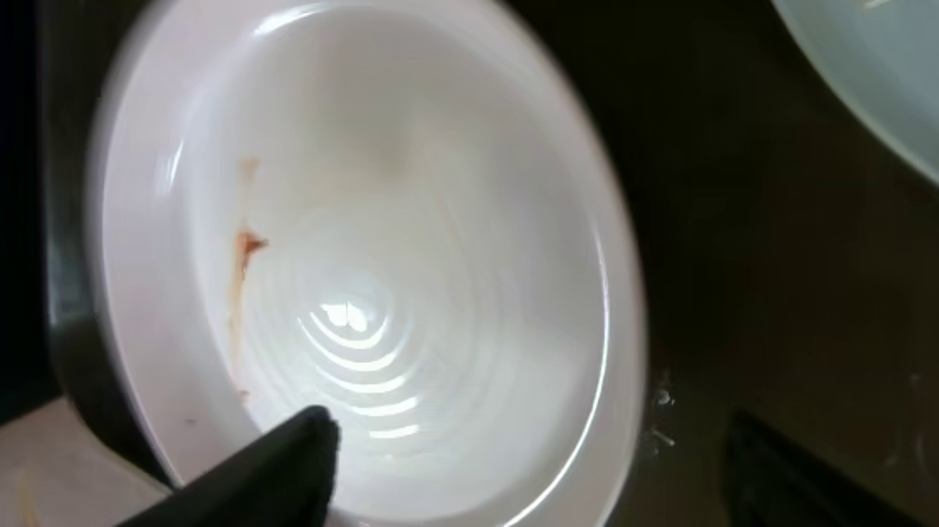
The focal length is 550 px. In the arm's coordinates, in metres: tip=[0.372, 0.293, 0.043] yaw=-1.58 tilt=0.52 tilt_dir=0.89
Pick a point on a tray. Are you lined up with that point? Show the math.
Tray: at (751, 306)
Where the gripper would land: (603, 355)
Offset right in the image ≈ 0.035 m
Offset up in the image ≈ 0.016 m
Image right, in the arm's axes = (cos(yaw), sin(yaw)) = (cos(-1.58), sin(-1.58)) = (-0.009, -1.000)
Image up, in the arm's axes = (-sin(yaw), cos(yaw)) = (1.000, -0.009)
Move = offset right × image right + offset up × image up = 0.035 × (-0.009, -1.000) + 0.016 × (1.000, -0.009) = (0.016, -0.035) m
New position = tip + move = (0.372, 0.293) + (0.016, -0.035) = (0.388, 0.258) m
Distance to move = √(0.016² + (-0.035)²) = 0.038 m
Lined up (within 0.02 m)? 0.038 ≥ 0.02, so no
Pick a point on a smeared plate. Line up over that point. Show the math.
Smeared plate: at (397, 239)
Where the gripper would land: (603, 355)
Offset right in the image ≈ -0.061 m
Offset up in the image ≈ 0.026 m
Image right, in the arm's axes = (cos(yaw), sin(yaw)) = (cos(-1.58), sin(-1.58)) = (-0.009, -1.000)
Image up, in the arm's axes = (-sin(yaw), cos(yaw)) = (1.000, -0.009)
Move = offset right × image right + offset up × image up = -0.061 × (-0.009, -1.000) + 0.026 × (1.000, -0.009) = (0.027, 0.061) m
New position = tip + move = (0.372, 0.293) + (0.027, 0.061) = (0.399, 0.354) m
Distance to move = √(0.027² + 0.061²) = 0.067 m
Lined up to begin with (within 0.02 m)? 0.067 ≥ 0.02, so no
